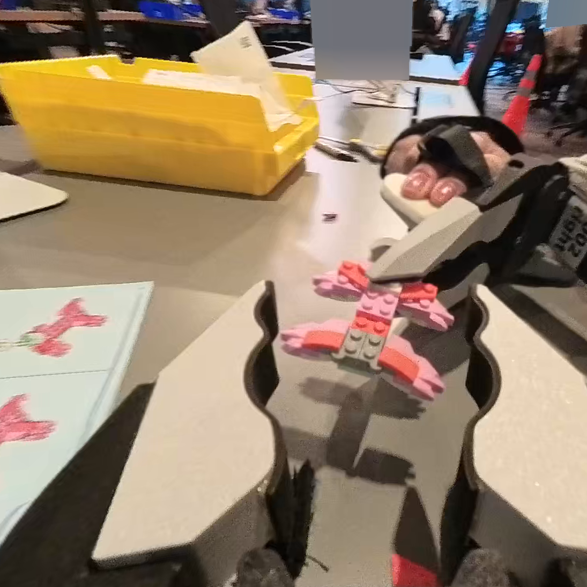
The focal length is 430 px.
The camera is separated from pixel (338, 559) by 15.9 cm.
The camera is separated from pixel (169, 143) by 50.6 cm.
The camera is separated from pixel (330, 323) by 18.5 cm.
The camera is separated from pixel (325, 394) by 23.8 cm.
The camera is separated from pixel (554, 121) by 439.7 cm.
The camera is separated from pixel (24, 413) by 23.6 cm.
